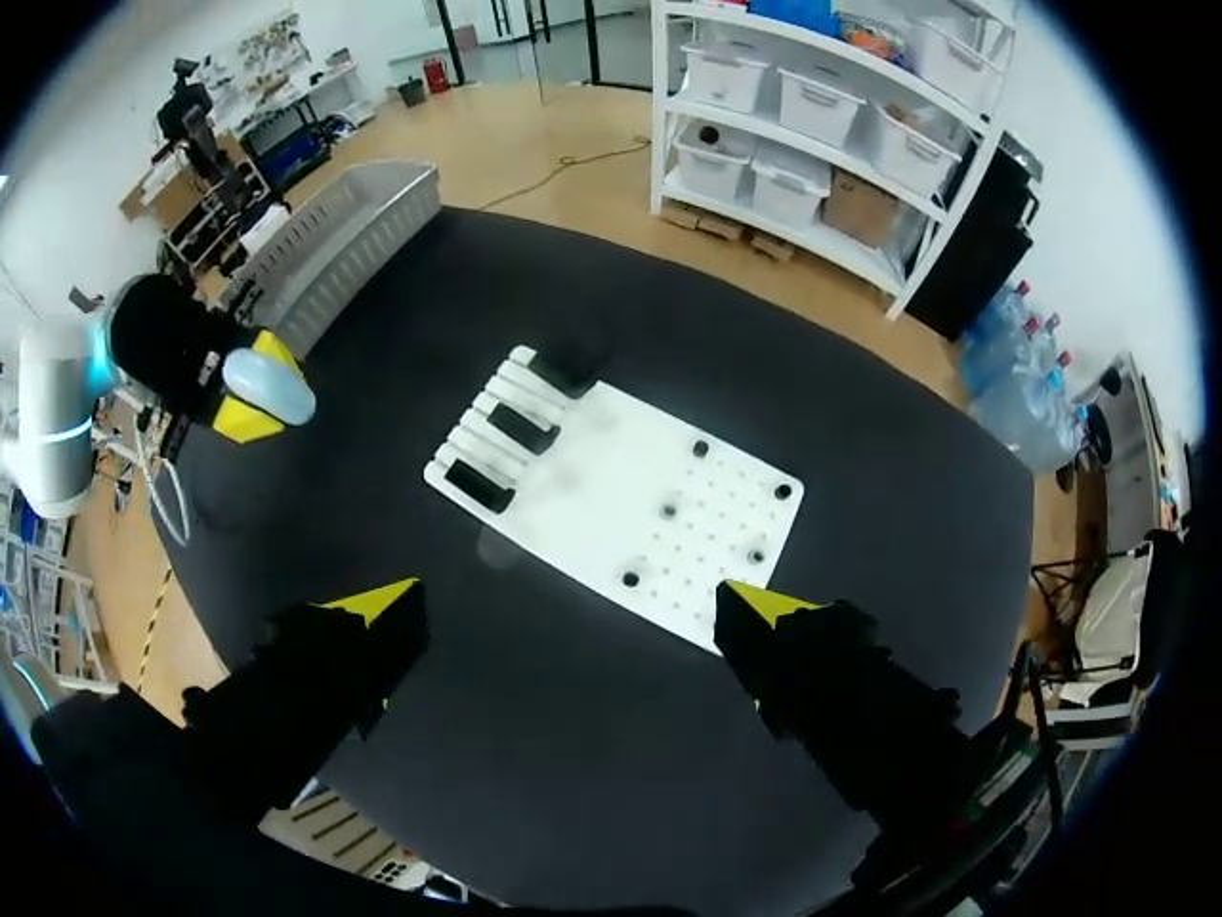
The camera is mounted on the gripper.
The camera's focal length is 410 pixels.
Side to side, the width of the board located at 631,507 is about 15.7 cm.
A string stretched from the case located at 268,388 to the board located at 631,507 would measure 26.1 cm.
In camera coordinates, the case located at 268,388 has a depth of 14.2 cm.
